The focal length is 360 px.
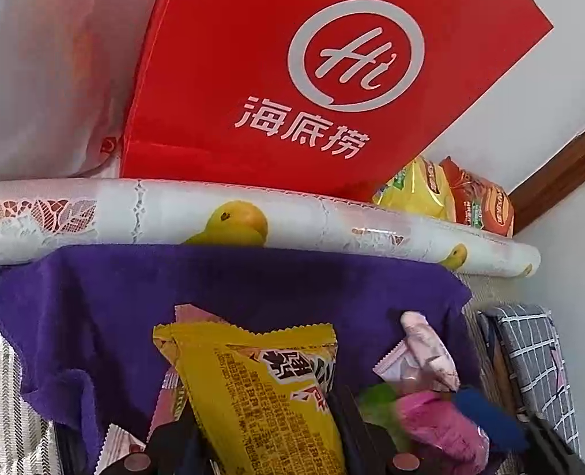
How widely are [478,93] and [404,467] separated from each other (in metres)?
0.260

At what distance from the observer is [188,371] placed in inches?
3.73

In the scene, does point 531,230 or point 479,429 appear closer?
point 479,429

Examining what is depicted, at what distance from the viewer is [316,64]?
0.632 ft

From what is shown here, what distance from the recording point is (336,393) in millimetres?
103

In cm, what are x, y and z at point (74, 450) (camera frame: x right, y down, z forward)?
(-10.0, 9.3, 11.7)

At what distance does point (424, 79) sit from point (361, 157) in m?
0.083

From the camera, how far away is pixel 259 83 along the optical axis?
0.650ft

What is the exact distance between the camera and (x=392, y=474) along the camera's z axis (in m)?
0.065

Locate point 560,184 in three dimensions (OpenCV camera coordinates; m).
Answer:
(0.528, -0.135, 0.551)

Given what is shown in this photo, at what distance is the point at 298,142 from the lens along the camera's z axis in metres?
0.246

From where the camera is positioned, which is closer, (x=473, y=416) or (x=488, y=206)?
(x=473, y=416)

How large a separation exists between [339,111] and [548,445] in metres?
0.247

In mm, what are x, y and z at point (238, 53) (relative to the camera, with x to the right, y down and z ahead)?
(-27, -104, 176)

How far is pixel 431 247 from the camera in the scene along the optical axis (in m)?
0.317

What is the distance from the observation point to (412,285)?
12.15 inches

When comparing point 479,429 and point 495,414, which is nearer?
point 495,414

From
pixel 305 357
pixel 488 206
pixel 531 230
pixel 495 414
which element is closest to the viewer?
pixel 305 357

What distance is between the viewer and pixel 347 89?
211 millimetres

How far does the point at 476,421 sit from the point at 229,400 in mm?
166

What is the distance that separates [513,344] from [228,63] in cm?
39.6

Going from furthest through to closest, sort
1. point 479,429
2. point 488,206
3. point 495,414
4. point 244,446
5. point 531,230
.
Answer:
point 531,230, point 488,206, point 479,429, point 495,414, point 244,446

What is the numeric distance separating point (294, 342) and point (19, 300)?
0.153 metres
